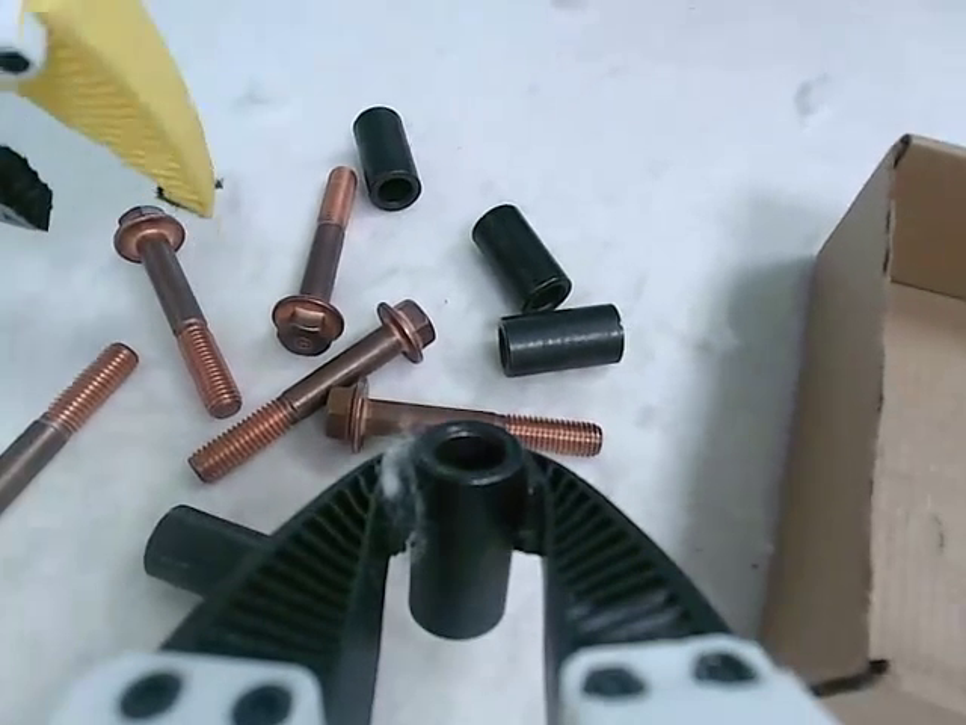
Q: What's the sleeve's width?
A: Around 2.8 cm
